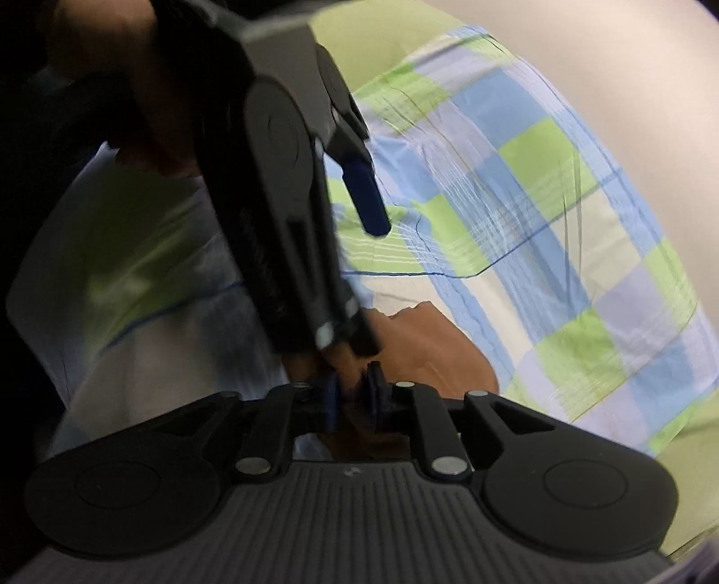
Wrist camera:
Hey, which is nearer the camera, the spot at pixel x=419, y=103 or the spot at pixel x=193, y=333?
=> The spot at pixel x=193, y=333.
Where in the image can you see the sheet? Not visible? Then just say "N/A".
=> x=561, y=224
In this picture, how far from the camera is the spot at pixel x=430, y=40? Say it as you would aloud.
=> Sixty-three centimetres.
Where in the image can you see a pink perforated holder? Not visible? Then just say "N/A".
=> N/A
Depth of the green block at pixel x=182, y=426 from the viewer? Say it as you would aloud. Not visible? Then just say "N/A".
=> N/A
